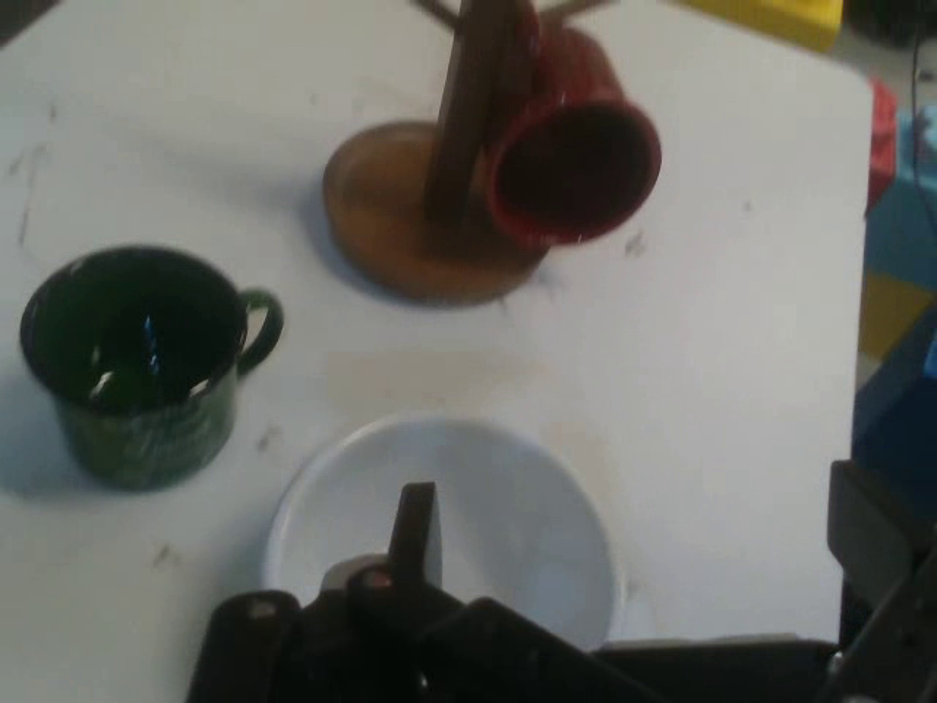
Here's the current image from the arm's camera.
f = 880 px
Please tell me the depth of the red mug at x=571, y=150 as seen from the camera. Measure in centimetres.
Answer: 54.1 centimetres
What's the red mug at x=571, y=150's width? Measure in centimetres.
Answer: 9.4 centimetres
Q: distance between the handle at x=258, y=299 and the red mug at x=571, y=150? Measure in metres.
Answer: 0.224 metres
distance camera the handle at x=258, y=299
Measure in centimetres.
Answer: 42.2 centimetres
